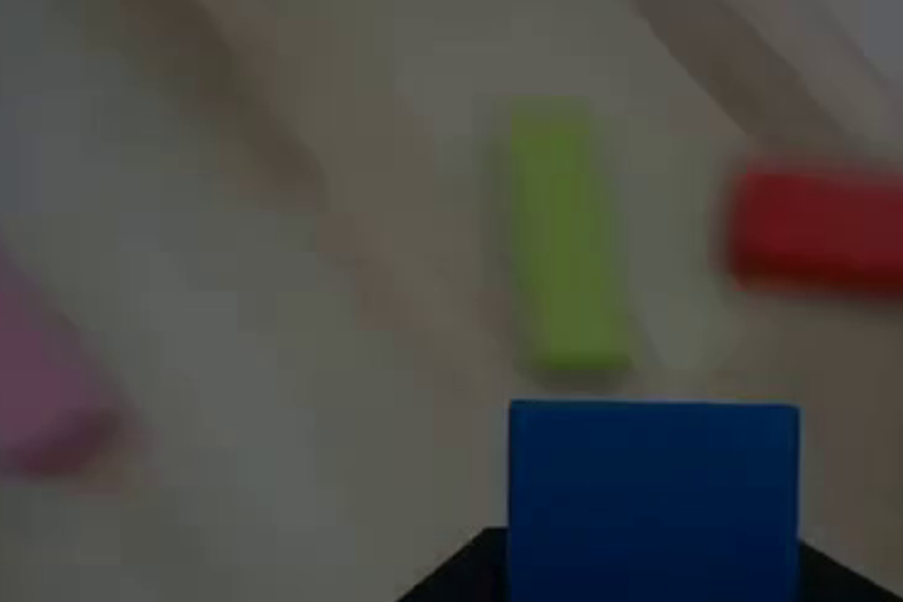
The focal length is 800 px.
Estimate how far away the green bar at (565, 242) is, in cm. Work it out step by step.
True size ≈ 3.1 cm
Edge pixels: (510, 253), (616, 234)
Size in the image = √((616 − 510)² + (253 − 234)²) = 108 px
Distance = focal length × true size ÷ size in the image = 800 × 3.1 ÷ 108 = 23.0 cm
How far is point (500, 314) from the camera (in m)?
0.218
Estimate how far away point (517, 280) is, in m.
0.220
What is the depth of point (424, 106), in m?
0.234
